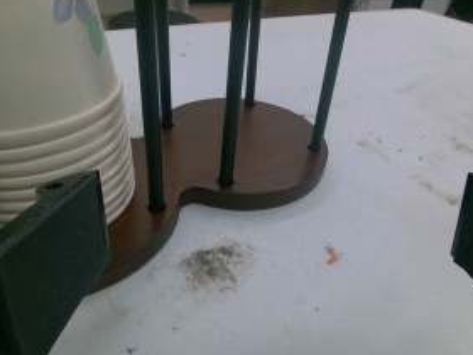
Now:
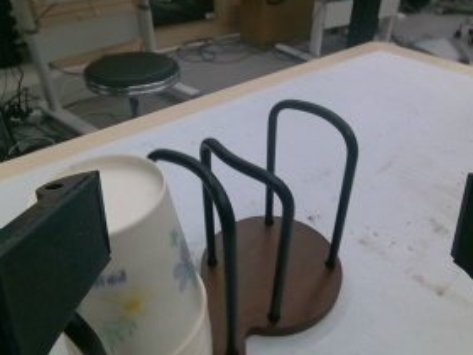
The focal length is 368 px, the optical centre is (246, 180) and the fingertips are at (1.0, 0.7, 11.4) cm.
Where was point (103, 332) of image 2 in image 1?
out of view
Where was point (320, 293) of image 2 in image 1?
[293, 169]
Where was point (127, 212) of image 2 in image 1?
out of view
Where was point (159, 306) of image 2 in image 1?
[6, 8]
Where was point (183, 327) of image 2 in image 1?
[65, 96]
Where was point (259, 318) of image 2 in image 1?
[205, 180]
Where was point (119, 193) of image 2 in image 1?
out of view
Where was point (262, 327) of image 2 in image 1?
[208, 189]
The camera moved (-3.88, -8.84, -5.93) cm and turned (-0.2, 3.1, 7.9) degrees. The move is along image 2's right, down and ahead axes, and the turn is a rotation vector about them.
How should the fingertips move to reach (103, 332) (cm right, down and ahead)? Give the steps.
Match in image 1: out of view, so can't triangulate
Depth by eye ≈ 14.8 cm
Right of the camera = (x − centre x) × depth / focal length = (103 − 246) × 14.8 / 368 = -5.8 cm
Down from the camera = (y − centre y) × depth / focal length = (332 − 180) × 14.8 / 368 = 6.1 cm
Offset = (right, down, depth) − fingertips = (-5.8, 6.1, 14.8) − (1.0, 0.7, 11.4) = (-6.8, 5.4, 3.4) cm
Is that point where the fingertips would close? no
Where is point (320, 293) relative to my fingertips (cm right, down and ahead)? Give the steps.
Match in image 1: (293, 169)
Lens distortion: small
Without the rotation = (293, 169) rotated by (0.2, -3.1, -7.9) degrees = (271, 163)
Parallax in y = 163 − 293 = -130 px
Pixels from centre = 163 − 180 = -17 px
Depth = (focal length × move down − pixels from centre × move ahead) / parallax = (368 × (-8.84) − (-17) × (-5.93)) / (-130) = (-3253.12 − 100.81) / (-130) = -3353.93 / (-130) = 25.8 cm
Right of the camera = (x − centre x) × depth / focal length = (320 − 246) × 25.8 / 368 = 5.2 cm
Down from the camera = (y − centre y) × depth / focal length = (293 − 180) × 25.8 / 368 = 7.9 cm
Offset = (right, down, depth) − fingertips = (5.2, 7.9, 25.8) − (1.0, 0.7, 11.4) = (4.2, 7.2, 14.4) cm
Is that point where the fingertips would close? no
